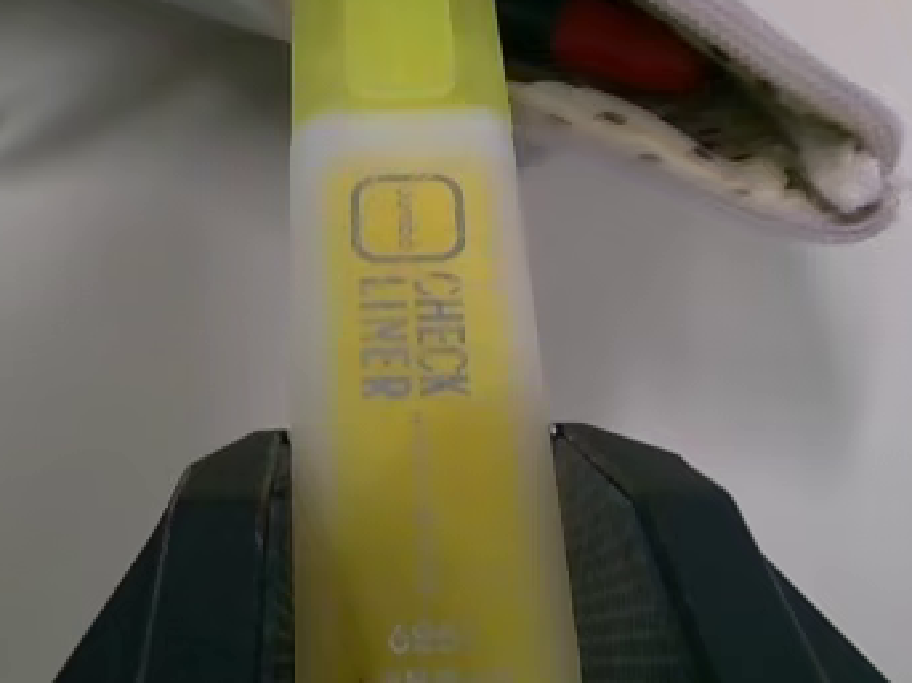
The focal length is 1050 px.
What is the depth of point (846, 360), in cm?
22.0
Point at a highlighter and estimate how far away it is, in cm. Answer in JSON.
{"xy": [426, 514], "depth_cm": 8.9}
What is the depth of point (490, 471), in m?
0.091
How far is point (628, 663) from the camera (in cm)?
7.2
